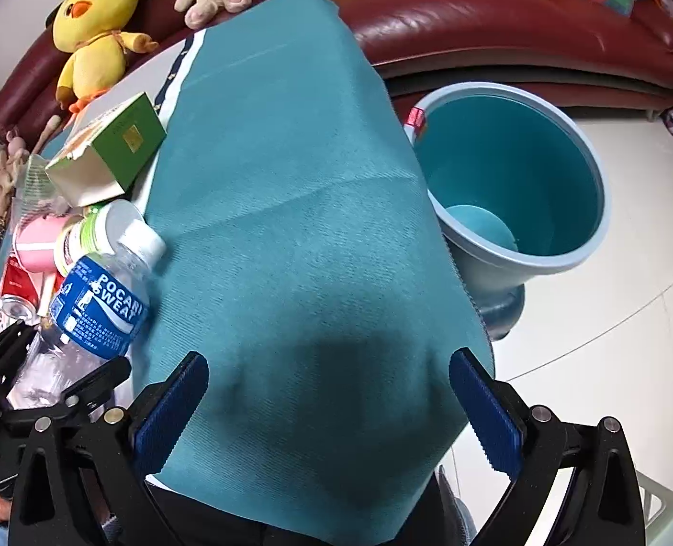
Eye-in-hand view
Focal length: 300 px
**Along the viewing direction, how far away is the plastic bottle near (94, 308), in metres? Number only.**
0.129

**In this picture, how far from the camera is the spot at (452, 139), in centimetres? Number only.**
33.6

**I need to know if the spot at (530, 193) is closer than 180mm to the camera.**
no

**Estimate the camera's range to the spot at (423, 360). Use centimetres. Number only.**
14.1

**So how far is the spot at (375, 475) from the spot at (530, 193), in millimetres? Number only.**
412

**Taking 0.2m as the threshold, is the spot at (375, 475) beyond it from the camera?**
no

